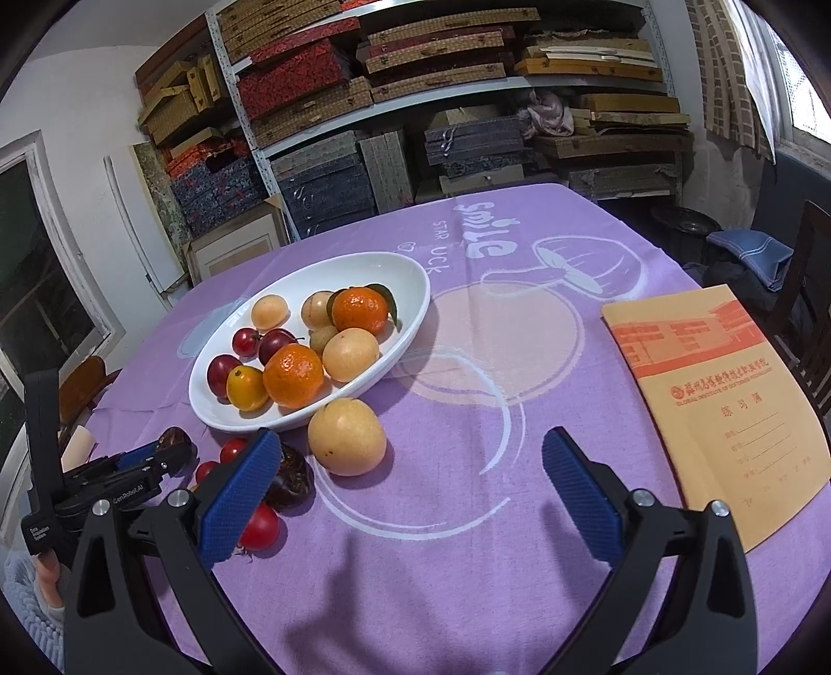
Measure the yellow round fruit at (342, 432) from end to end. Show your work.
True size ≈ 4.4 cm
Endpoints: (325, 405), (367, 471)
Apparent size = √((367 − 325)² + (471 − 405)²) = 78 px
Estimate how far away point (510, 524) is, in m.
0.137
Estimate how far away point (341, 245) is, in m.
0.552
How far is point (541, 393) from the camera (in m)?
0.197
